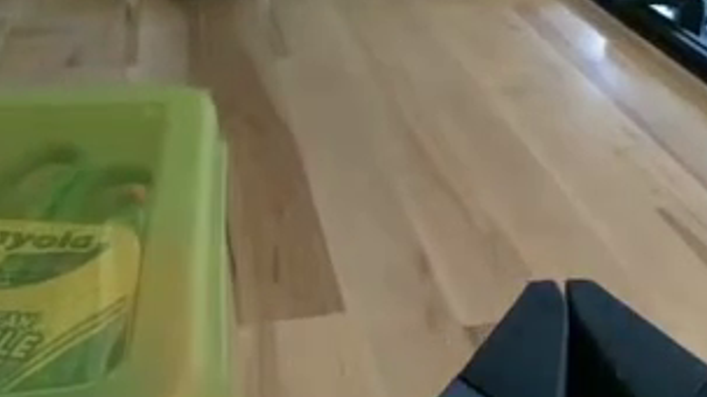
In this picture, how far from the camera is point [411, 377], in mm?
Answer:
around 292 mm
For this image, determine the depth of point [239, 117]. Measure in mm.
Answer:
around 471 mm
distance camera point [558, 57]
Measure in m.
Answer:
around 0.581 m
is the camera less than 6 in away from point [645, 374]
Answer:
yes
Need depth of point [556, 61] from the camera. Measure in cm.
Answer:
around 57.1 cm
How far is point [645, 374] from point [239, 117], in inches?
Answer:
around 16.4 in
